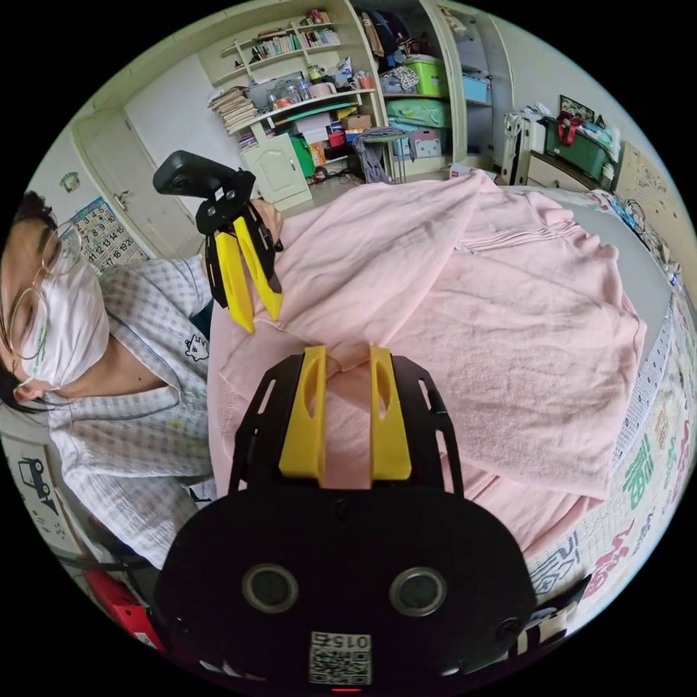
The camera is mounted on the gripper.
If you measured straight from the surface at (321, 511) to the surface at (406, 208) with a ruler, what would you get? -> 44.7 cm
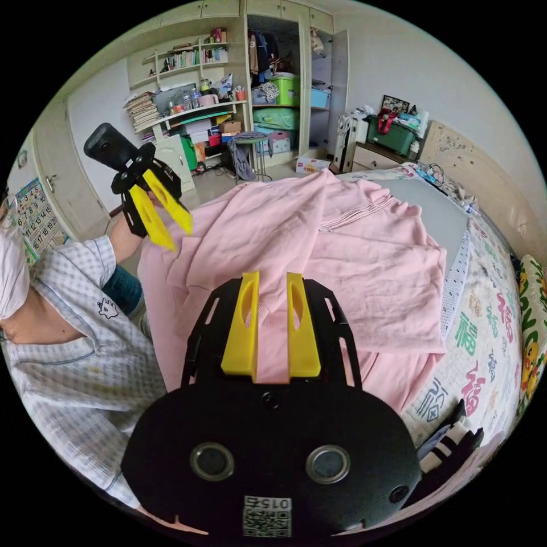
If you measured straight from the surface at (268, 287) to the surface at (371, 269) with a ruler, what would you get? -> 21.0 cm
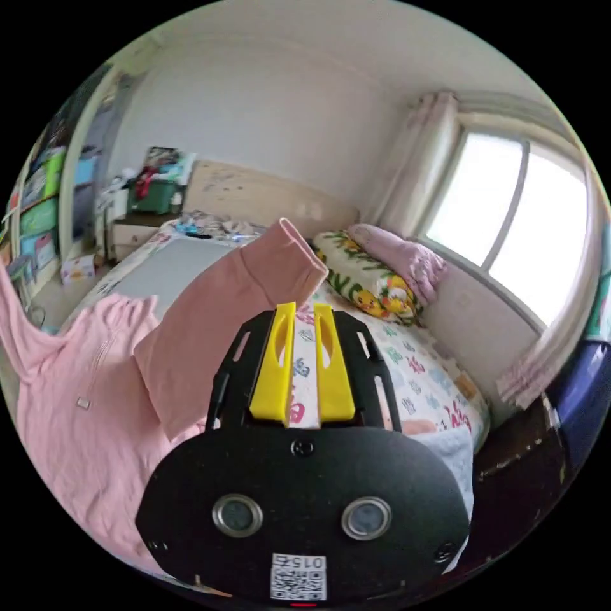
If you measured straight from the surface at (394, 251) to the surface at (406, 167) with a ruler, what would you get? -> 124.3 cm
